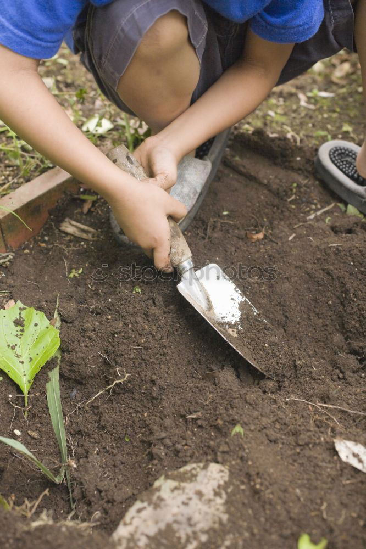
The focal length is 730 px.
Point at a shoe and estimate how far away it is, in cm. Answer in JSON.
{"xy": [187, 180], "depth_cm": 80.8}
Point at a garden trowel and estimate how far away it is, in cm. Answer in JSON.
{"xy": [209, 286], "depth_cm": 74.5}
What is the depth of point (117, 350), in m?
0.705
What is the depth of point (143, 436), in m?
0.660
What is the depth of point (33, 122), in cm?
66.8
